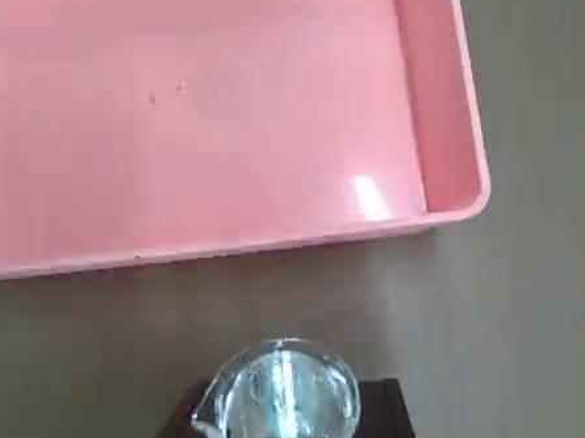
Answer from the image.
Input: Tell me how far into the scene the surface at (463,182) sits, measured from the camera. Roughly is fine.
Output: Approx. 10 in
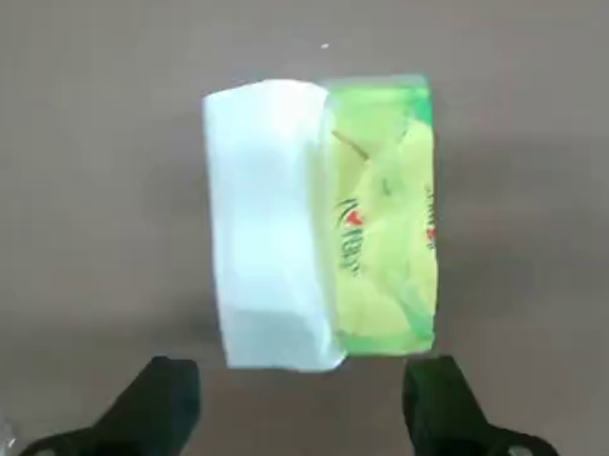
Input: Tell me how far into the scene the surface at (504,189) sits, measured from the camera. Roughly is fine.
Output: Approx. 10 in
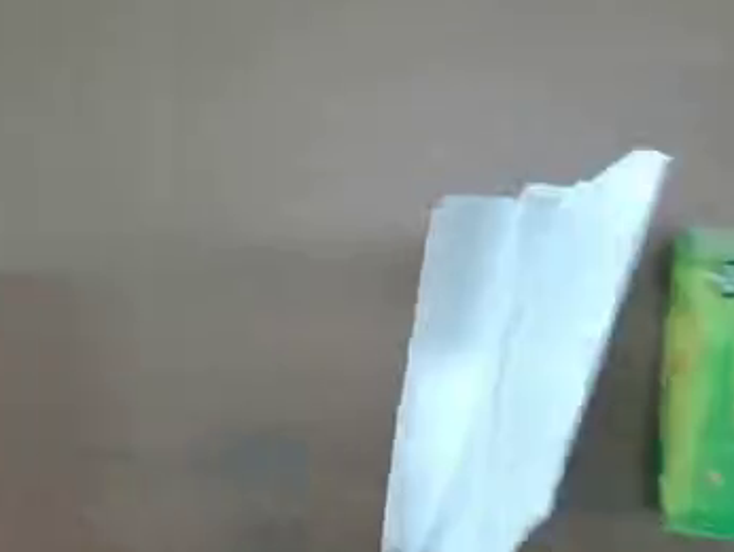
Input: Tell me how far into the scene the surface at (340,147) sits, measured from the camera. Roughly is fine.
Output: Approx. 16 in
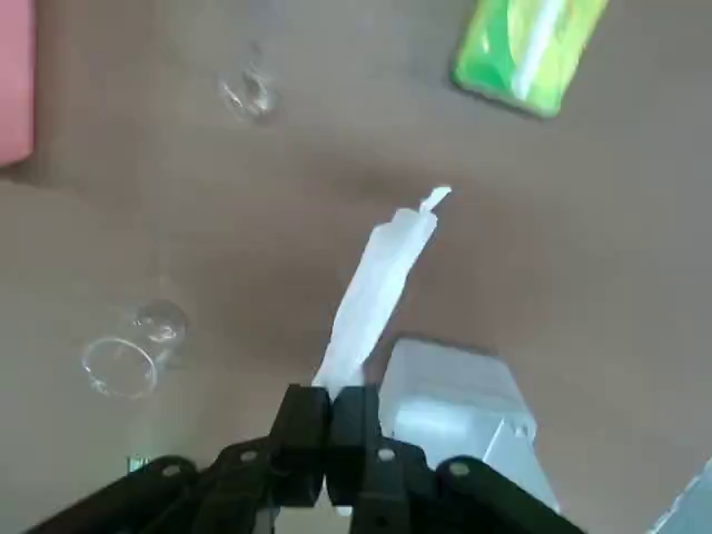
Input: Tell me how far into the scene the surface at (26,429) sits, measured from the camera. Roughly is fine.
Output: Approx. 25 in
